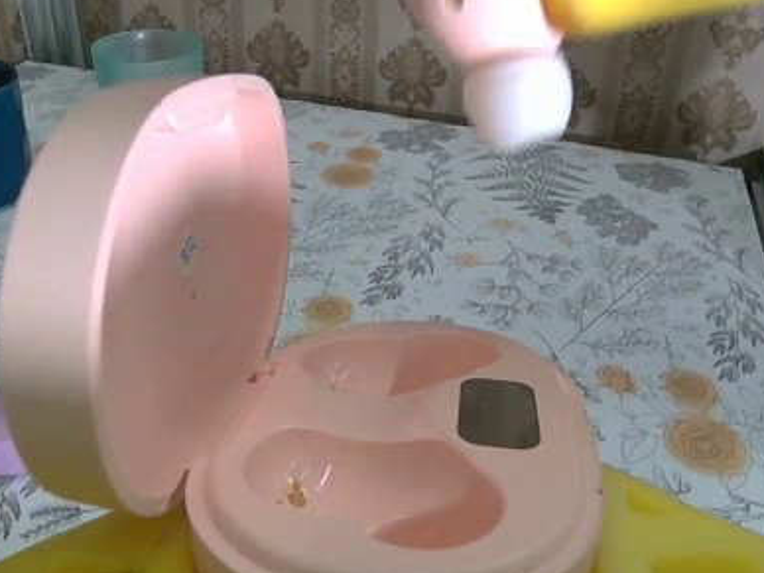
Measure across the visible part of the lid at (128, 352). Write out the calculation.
True size ~ 3.7 cm
Endpoints: (98, 505), (183, 82)
Size in the image = sqrt((183 - 98)**2 + (505 - 82)**2) = 431 px
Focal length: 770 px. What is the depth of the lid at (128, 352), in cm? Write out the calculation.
Depth = focal length * true size / size in the image = 770 * 3.7 / 431 = 6.6 cm
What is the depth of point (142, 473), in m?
0.07
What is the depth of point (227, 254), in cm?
9.1
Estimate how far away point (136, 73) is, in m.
0.52
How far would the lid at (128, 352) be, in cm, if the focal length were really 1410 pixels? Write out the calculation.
Depth = focal length * true size / size in the image = 1410 * 3.7 / 431 = 12.1 cm
